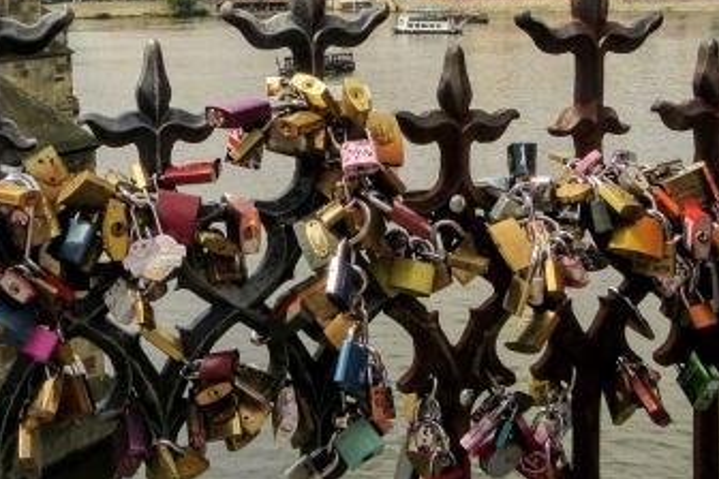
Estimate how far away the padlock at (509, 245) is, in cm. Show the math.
Edge pixels: (499, 220), (525, 269)
Real span ≈ 10.8 cm
Span in pixels = √((525 − 499)² + (269 − 220)²) = 55 px
Focal length ≈ 1270 px
Distance = focal length × real span / span in pixels = 1270 × 10.8 / 55 = 249.4 cm
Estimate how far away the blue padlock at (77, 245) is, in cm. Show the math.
Edge pixels: (89, 218), (72, 266)
Real span ≈ 9.2 cm
Span in pixels = √((89 − 72)² + (266 − 218)²) = 51 px
Distance = focal length × real span / span in pixels = 1270 × 9.2 / 51 = 229.1 cm
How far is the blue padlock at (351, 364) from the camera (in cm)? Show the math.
Edge pixels: (353, 338), (350, 396)
Real span ≈ 10.9 cm
Span in pixels = √((353 − 350)² + (396 − 338)²) = 58 px
Distance = focal length × real span / span in pixels = 1270 × 10.9 / 58 = 238.7 cm
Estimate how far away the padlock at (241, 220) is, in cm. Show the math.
Edge pixels: (237, 195), (254, 254)
Real span ≈ 11.5 cm
Span in pixels = √((254 − 237)² + (254 − 195)²) = 61 px
Distance = focal length × real span / span in pixels = 1270 × 11.5 / 61 = 239.4 cm
